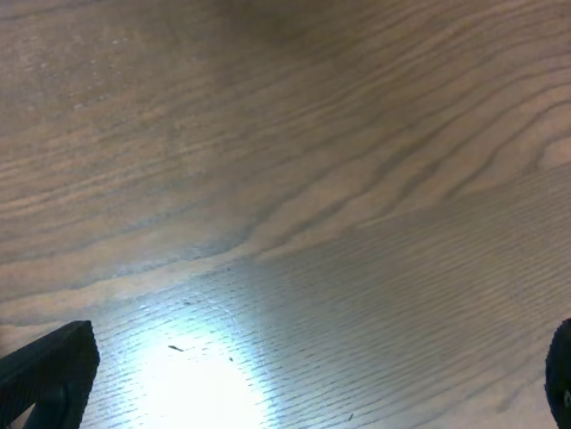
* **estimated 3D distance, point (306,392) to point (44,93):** 27.4 cm.
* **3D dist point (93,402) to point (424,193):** 27.8 cm.
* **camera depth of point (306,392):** 28.7 cm.
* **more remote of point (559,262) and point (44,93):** Point (559,262).
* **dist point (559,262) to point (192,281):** 28.0 cm.
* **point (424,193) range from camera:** 28.1 cm.
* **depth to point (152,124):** 25.3 cm.
